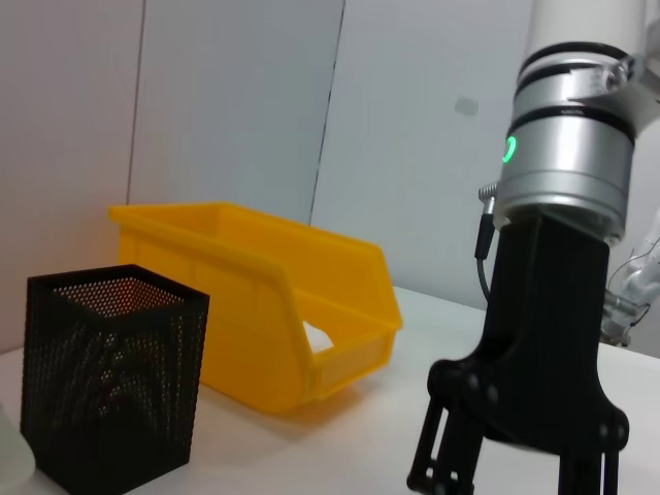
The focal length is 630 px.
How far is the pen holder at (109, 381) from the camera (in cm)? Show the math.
Actual span ≈ 9.7 cm
Edge pixels: (23, 375), (198, 384)
Apparent span = sqrt((198 - 23)^2 + (384 - 375)^2) = 175 px
Distance from the camera = focal length * actual span / apparent span = 630 * 9.7 / 175 = 34.9 cm
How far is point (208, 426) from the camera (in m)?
0.443
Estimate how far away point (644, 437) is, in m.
0.544
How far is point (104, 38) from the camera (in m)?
0.519
